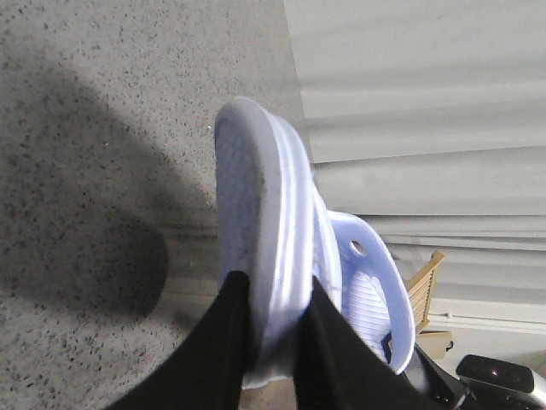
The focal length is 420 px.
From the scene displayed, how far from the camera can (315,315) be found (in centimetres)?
9.1

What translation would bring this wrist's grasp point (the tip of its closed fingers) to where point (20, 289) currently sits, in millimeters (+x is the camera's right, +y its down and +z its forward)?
(-99, 7, 50)

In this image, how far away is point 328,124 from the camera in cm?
78.1

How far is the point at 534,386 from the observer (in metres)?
0.352

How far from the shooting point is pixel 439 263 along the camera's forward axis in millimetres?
1033

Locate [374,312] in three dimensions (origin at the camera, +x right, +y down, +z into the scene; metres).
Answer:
(0.061, 0.074, 0.252)

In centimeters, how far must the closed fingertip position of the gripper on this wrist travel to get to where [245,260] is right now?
1.6

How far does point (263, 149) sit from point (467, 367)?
14.52 inches

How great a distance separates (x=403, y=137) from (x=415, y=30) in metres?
0.209

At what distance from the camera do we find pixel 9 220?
0.530 feet

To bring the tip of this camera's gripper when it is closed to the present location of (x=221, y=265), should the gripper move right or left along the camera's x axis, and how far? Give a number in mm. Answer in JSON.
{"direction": "left", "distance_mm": 19}

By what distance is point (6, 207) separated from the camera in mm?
160

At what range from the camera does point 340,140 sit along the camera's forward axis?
0.802 metres

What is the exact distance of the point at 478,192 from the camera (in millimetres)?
874

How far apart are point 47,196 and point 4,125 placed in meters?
0.034

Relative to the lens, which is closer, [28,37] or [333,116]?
[28,37]

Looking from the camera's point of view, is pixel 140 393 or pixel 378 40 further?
pixel 378 40

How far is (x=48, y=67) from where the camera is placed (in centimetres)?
17.9

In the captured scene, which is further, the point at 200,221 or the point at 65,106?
the point at 200,221

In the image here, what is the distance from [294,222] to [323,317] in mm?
23

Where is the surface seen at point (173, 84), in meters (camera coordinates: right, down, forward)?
(-0.067, -0.070, 0.284)

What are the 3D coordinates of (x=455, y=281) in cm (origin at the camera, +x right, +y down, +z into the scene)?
(52.2, 26.8, 121.7)

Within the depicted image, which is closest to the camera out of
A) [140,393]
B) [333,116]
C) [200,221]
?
[140,393]

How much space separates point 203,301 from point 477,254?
3.117 ft

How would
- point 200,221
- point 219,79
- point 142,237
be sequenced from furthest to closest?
point 219,79
point 200,221
point 142,237

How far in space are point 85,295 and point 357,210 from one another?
33.13 inches

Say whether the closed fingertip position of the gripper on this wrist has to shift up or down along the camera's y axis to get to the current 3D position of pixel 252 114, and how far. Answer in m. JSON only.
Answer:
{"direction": "up", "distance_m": 0.055}
